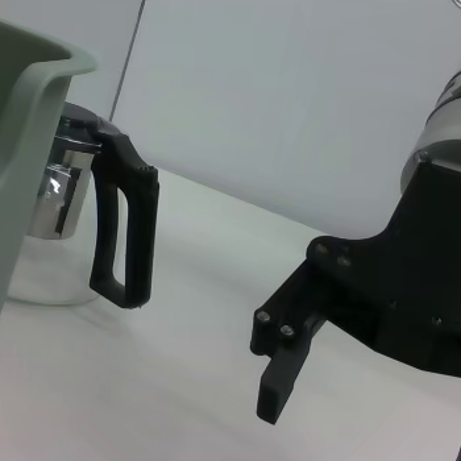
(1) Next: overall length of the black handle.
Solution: close to 0.108 m
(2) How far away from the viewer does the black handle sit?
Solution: Roughly 0.488 m.
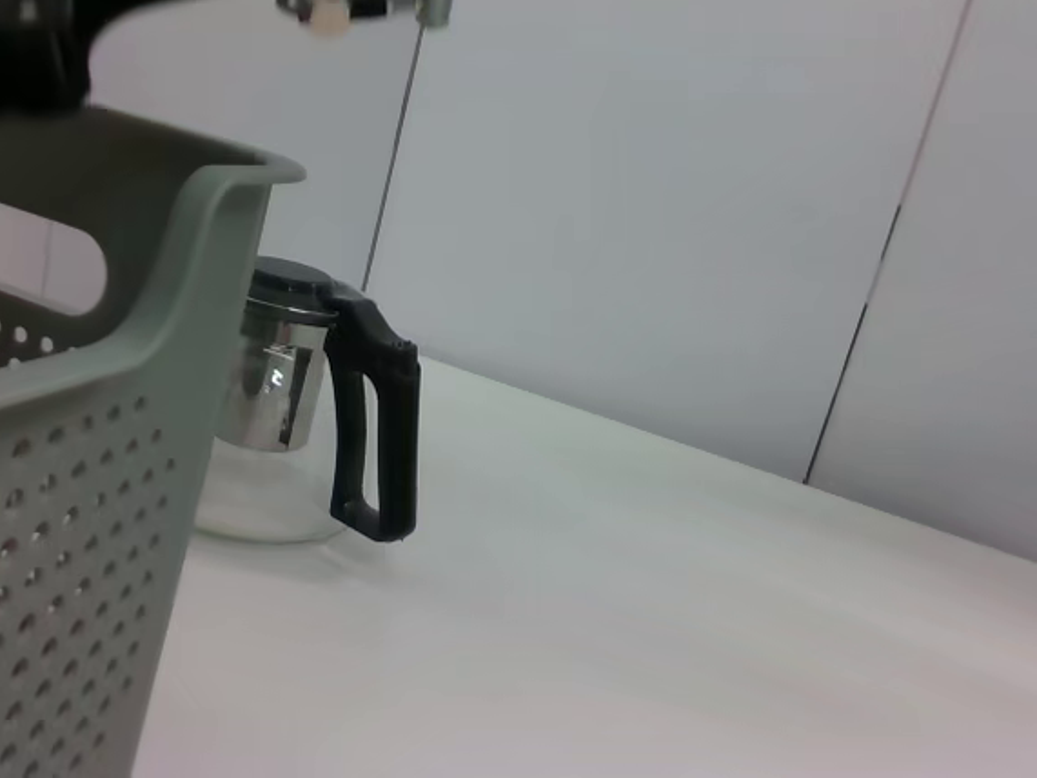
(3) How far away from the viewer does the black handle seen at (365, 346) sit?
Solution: Roughly 0.479 m.
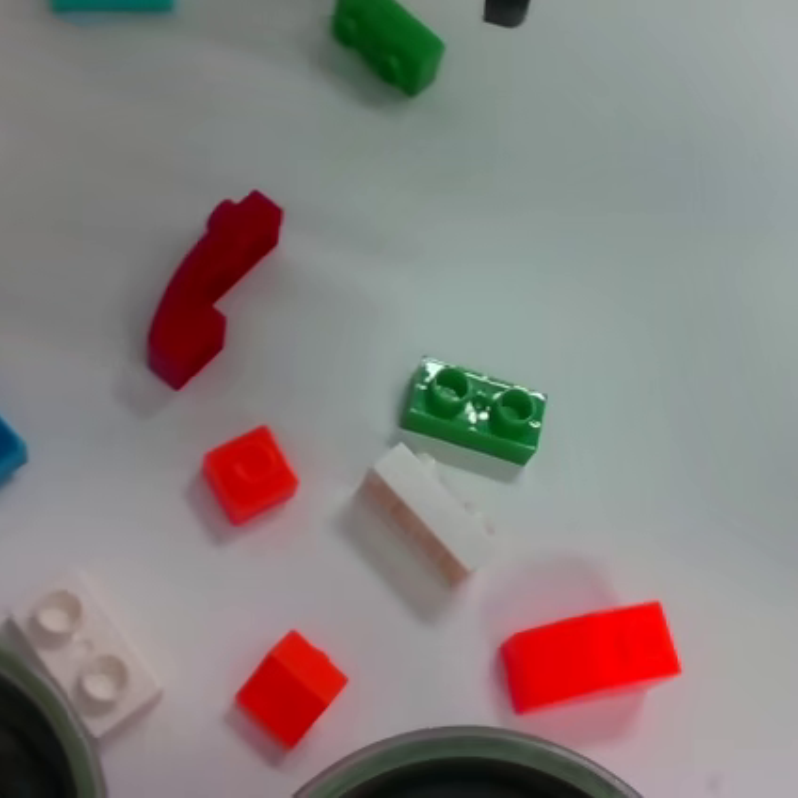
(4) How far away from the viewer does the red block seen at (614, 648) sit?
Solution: Roughly 0.240 m.
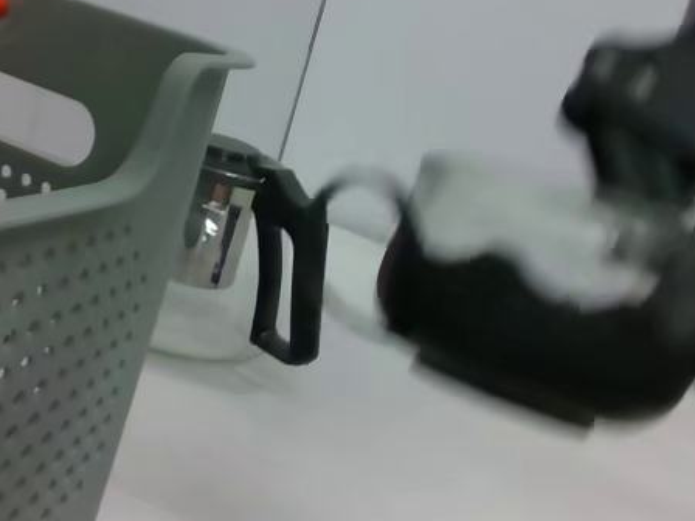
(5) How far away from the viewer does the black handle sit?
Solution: Roughly 0.507 m.
